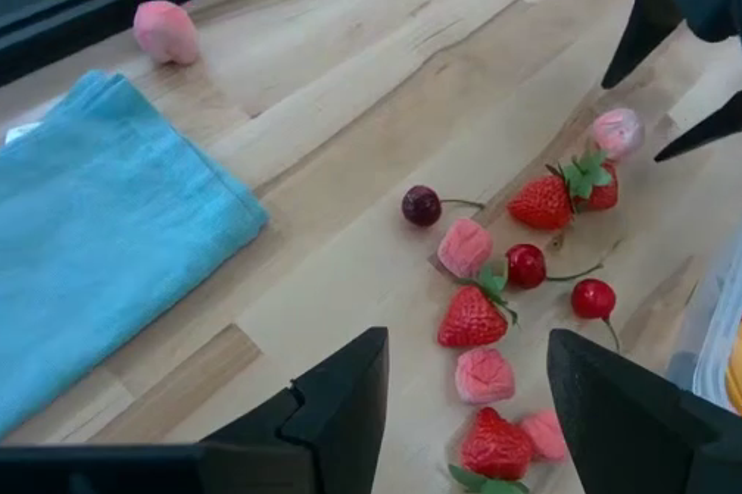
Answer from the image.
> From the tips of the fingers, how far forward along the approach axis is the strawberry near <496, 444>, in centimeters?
7.8 cm
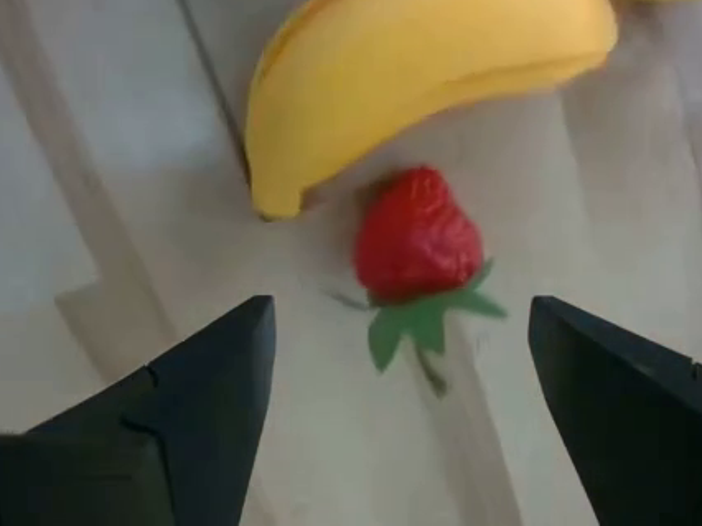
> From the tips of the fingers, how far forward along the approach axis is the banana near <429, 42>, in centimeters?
2.3 cm
